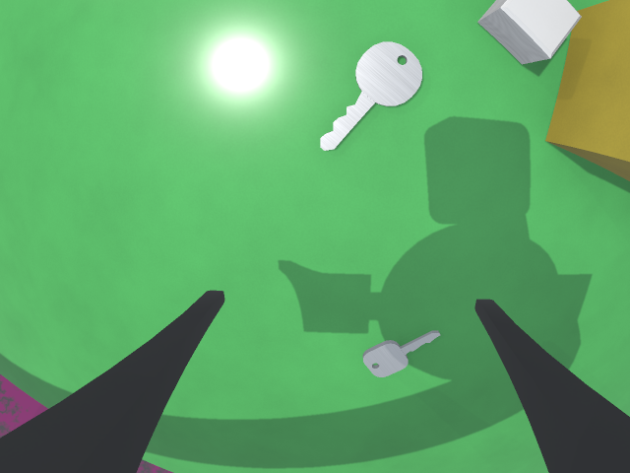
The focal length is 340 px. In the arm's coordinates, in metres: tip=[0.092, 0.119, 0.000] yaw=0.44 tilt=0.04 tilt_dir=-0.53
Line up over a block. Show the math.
Block: pixel (531, 27)
Spot straight below the gripper: (349, 247)
Offset right in the image ≈ 0.063 m
Offset up in the image ≈ 0.098 m
Image right, in the arm's axes = (cos(yaw), sin(yaw)) = (cos(0.44), sin(0.44)) = (0.905, 0.426)
Image up, in the arm's axes = (-sin(yaw), cos(yaw)) = (-0.426, 0.905)
Move = offset right * image right + offset up * image up = 0.063 * (0.905, 0.426) + 0.098 * (-0.426, 0.905) = (0.015, 0.116) m
Goal = tip + move = (0.092, 0.119) + (0.015, 0.116) = (0.107, 0.235) m
Distance to move = sqrt(0.015^2 + 0.116^2) = 0.117 m
Lined up before the move (within 0.02 m)? 0.117 >= 0.02, so no
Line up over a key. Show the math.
Key: pixel (393, 355)
Spot straight below the gripper: (349, 247)
Offset right in the image ≈ 0.024 m
Offset up in the image ≈ -0.059 m
Image right, in the arm's axes = (cos(yaw), sin(yaw)) = (cos(0.44), sin(0.44)) = (0.905, 0.426)
Image up, in the arm's axes = (-sin(yaw), cos(yaw)) = (-0.426, 0.905)
Move = offset right * image right + offset up * image up = 0.024 * (0.905, 0.426) + (-0.059) * (-0.426, 0.905) = (0.047, -0.043) m
Goal = tip + move = (0.092, 0.119) + (0.047, -0.043) = (0.139, 0.076) m
Distance to move = sqrt(0.047^2 + (-0.043)^2) = 0.064 m
Lined up before the move (within 0.02 m)? 0.064 >= 0.02, so no
